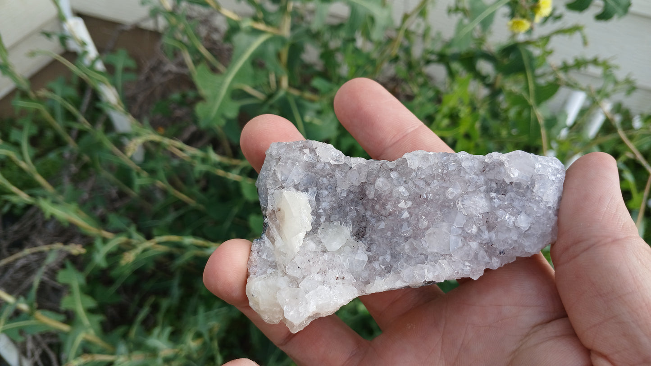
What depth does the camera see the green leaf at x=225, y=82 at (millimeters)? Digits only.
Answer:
344
